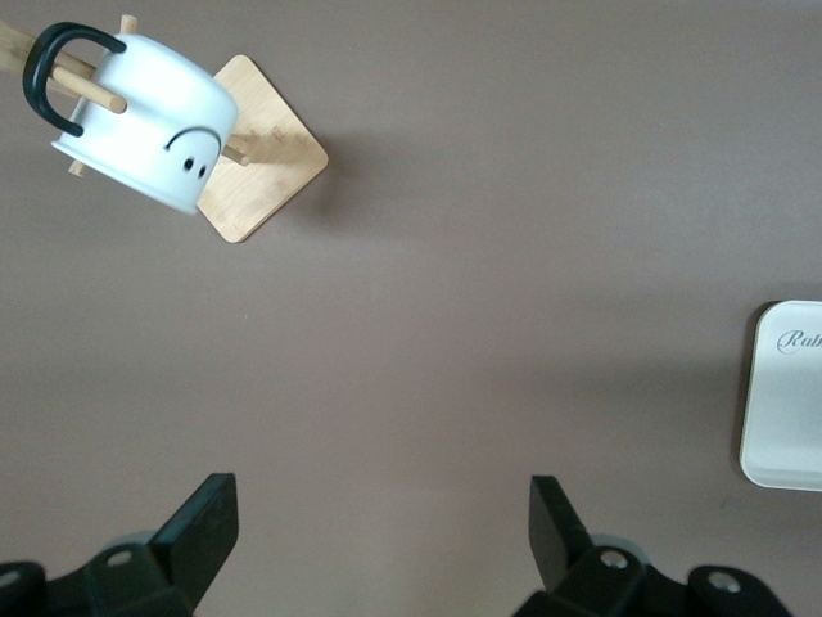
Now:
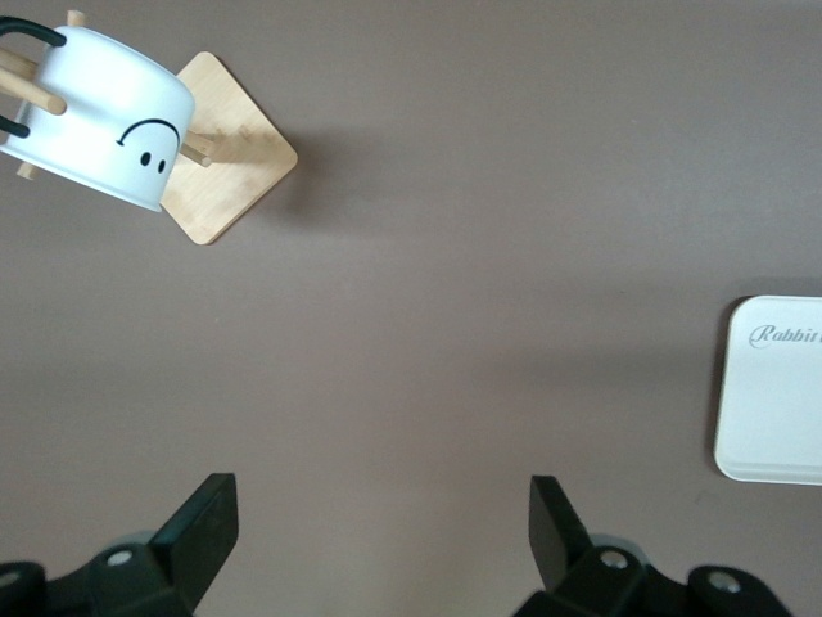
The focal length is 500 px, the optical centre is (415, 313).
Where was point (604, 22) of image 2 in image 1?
[634, 26]
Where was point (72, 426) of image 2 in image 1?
[104, 418]
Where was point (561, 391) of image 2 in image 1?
[586, 393]
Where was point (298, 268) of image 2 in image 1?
[327, 267]
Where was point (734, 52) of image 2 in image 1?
[766, 55]
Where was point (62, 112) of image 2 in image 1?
[122, 111]
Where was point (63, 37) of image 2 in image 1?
[123, 45]
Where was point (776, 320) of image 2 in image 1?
[805, 326]
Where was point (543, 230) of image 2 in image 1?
[570, 233]
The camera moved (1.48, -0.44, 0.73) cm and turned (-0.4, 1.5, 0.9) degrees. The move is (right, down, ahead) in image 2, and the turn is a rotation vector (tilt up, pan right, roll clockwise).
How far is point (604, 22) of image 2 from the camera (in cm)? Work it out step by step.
Same point in image 1: (634, 26)
Lens distortion: small
With the camera's turn undone = (634, 26) rotated by (0.4, -1.5, -0.9) degrees = (615, 21)
Parallax in x = 615 - 604 = 11 px
Pixels from centre = 615 - 415 = 200 px
Depth = (focal length * move right - pixels from centre * move ahead) / parallax = (500 * 1.48 - 200 * 0.73) / 11 = (740 - 146) / 11 = 594 / 11 = 54.0 cm
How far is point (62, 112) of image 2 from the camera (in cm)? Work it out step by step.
Same point in image 1: (122, 111)
Lens distortion: small
With the camera's turn undone = (122, 111) rotated by (0.4, -1.5, -0.9) degrees = (100, 108)
Parallax in x = 100 - 62 = 38 px
Pixels from centre = 100 - 415 = -315 px
Depth = (focal length * move right - pixels from centre * move ahead) / parallax = (500 * 1.48 - (-315) * 0.73) / 38 = (740 - (-229.95)) / 38 = 969.95 / 38 = 25.5 cm
